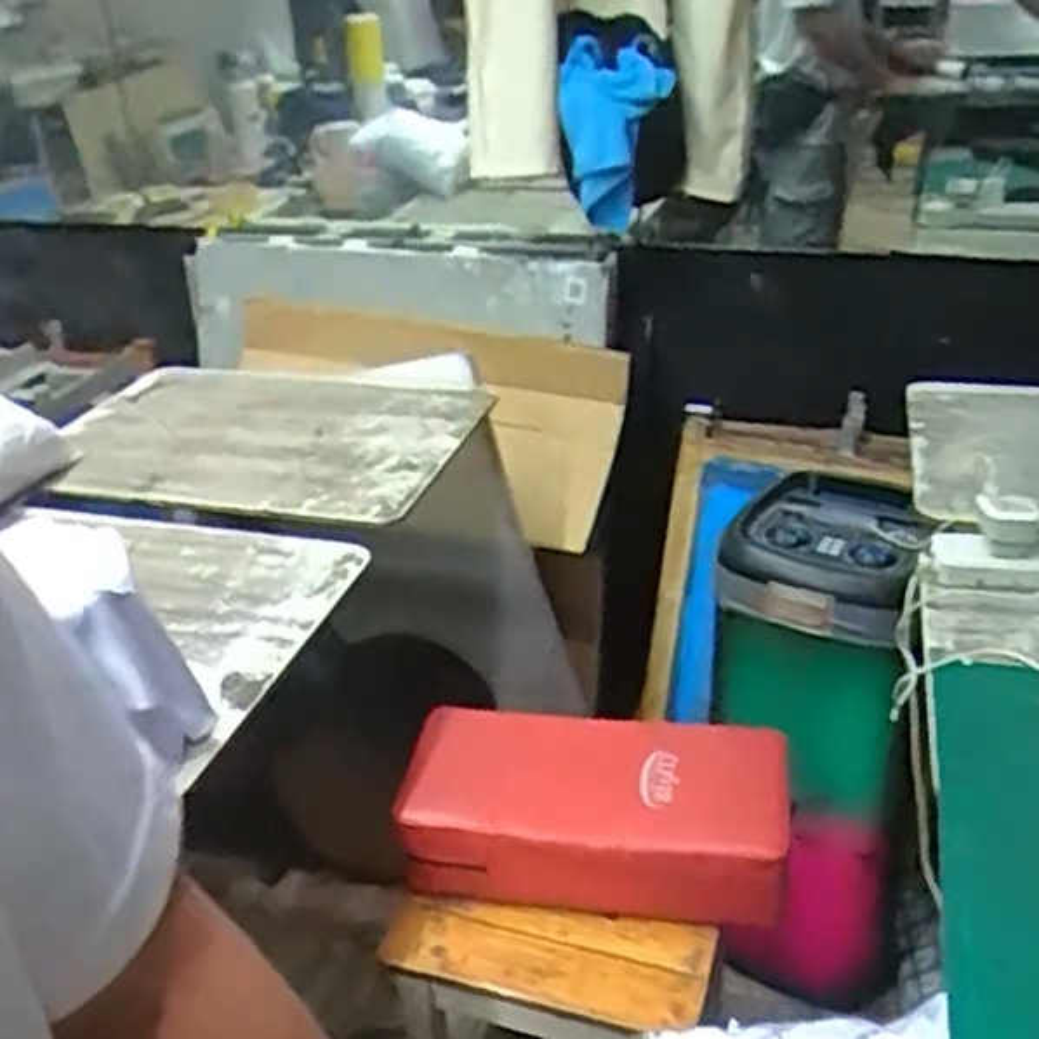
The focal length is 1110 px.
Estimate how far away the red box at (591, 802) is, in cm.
120.9
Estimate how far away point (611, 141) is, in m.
1.494
